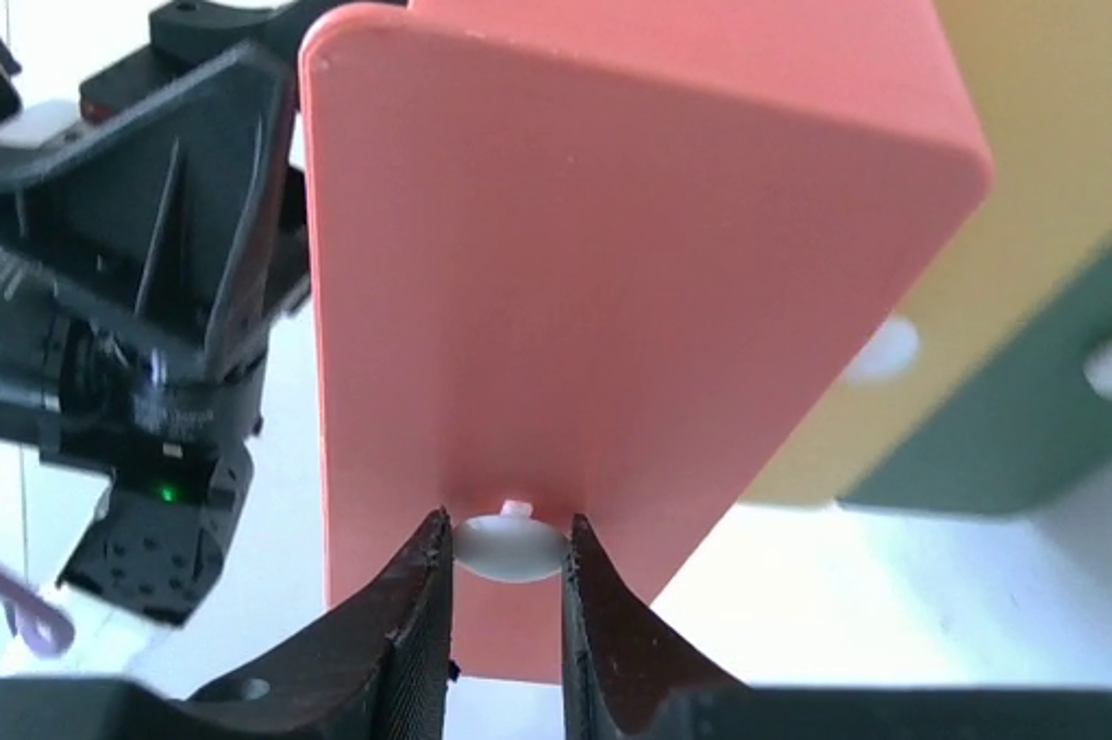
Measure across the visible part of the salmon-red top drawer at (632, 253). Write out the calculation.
Actual size ≈ 7.2 cm
Opposite edges: (312, 253), (936, 253)
Size in pixels = 936 - 312 = 624 px
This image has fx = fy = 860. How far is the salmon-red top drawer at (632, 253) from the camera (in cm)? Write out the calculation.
Distance = focal length * actual size / size in pixels = 860 * 7.2 / 624 = 9.9 cm
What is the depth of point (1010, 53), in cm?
13.3
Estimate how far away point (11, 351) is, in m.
0.310
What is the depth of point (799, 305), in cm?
10.3
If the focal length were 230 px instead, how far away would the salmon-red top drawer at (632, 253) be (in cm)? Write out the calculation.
Distance = focal length * actual size / size in pixels = 230 * 7.2 / 624 = 2.7 cm
